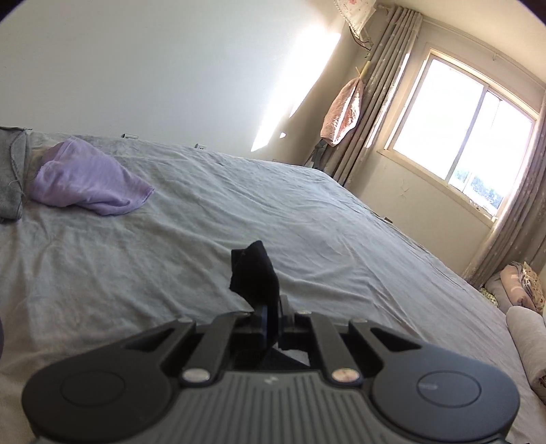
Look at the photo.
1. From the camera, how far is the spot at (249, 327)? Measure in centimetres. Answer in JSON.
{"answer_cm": 9.6}
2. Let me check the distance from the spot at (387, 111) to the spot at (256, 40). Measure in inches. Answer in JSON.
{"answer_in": 59.2}
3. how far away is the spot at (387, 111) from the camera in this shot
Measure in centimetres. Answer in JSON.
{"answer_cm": 207.9}
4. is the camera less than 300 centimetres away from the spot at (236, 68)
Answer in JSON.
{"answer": true}
